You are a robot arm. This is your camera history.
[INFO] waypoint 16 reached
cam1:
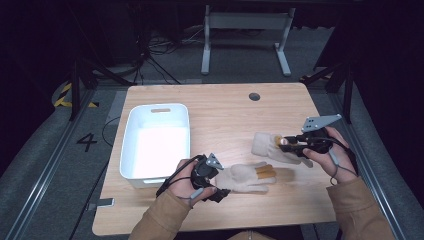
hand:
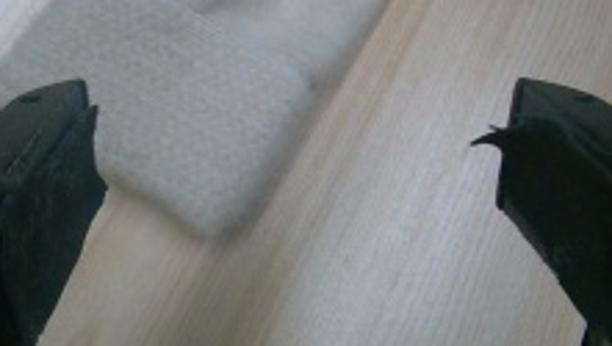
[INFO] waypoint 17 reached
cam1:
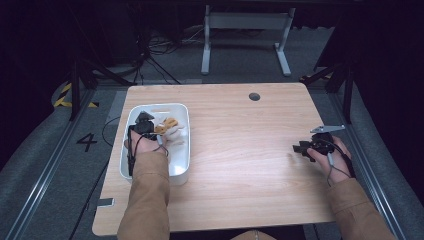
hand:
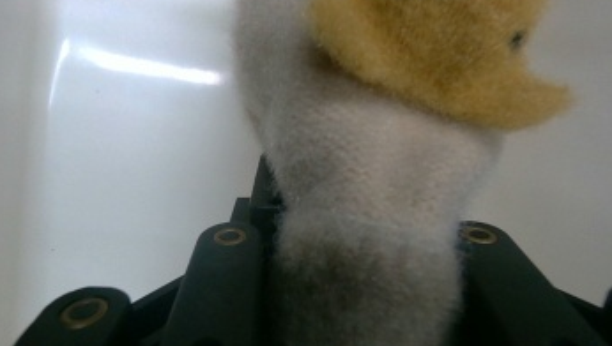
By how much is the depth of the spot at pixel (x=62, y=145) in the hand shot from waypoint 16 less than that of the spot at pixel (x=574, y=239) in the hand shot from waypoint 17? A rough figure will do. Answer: 13 cm
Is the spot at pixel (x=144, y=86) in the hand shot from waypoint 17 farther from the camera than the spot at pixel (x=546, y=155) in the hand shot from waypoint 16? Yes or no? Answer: yes
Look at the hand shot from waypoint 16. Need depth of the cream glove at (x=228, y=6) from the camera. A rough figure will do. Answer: 16 cm
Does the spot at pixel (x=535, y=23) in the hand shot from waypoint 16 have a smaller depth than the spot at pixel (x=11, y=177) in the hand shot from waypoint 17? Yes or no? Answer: no
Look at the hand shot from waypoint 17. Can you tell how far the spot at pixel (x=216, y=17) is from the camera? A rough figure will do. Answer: 18 cm
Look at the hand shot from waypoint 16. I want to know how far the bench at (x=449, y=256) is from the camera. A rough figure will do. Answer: 18 cm
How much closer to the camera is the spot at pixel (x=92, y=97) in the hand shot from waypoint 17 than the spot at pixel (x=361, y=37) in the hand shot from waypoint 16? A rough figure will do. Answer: 3 cm
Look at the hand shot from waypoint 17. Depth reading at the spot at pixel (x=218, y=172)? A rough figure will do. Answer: 17 cm
